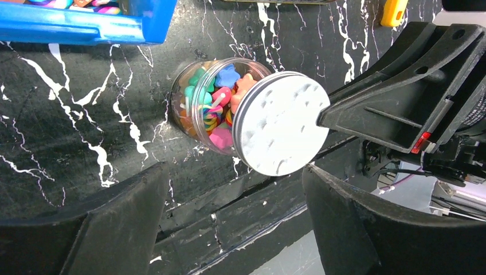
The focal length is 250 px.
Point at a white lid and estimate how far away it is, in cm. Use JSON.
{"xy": [279, 137], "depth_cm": 18.8}
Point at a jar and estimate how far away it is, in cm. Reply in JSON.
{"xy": [252, 112], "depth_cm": 17.1}
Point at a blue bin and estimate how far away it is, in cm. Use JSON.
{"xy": [34, 24], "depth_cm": 13.0}
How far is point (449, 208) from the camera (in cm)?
67.1
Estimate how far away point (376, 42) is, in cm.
38.7
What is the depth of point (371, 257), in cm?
7.5
